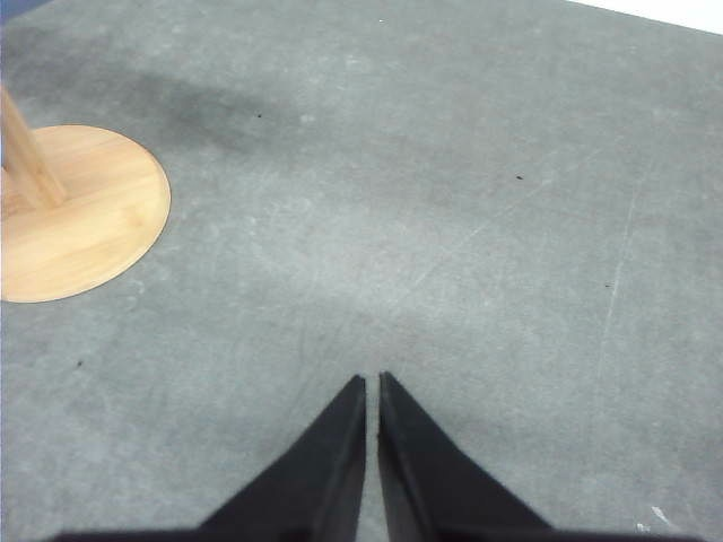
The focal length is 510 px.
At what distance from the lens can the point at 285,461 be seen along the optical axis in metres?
0.085

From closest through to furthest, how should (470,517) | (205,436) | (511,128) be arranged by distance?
1. (470,517)
2. (205,436)
3. (511,128)

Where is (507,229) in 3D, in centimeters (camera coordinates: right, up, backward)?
(10.6, 3.1, -39.6)

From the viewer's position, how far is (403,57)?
49.8cm

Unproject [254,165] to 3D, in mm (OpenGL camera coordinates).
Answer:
(-92, 83, -406)

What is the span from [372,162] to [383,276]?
0.361 ft

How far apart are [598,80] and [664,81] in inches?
2.84

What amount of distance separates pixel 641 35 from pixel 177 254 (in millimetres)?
532

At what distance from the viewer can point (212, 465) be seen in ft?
0.937

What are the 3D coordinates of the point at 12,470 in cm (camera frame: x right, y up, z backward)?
(-19.3, -10.8, -27.4)

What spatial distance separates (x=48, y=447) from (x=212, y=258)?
14.6 cm

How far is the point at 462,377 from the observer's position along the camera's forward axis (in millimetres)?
328

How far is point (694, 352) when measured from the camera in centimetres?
35.4

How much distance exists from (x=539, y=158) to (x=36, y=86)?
42.8 centimetres

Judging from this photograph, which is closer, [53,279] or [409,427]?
[409,427]

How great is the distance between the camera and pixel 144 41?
47.3 cm

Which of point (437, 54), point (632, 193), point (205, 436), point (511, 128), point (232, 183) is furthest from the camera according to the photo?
point (437, 54)

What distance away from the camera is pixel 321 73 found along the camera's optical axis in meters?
0.473

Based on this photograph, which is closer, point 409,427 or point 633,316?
point 409,427

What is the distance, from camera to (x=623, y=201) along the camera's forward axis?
1.389 ft

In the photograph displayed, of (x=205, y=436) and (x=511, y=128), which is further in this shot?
(x=511, y=128)

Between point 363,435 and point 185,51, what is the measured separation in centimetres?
46.7

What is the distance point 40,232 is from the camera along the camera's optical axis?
33.7cm
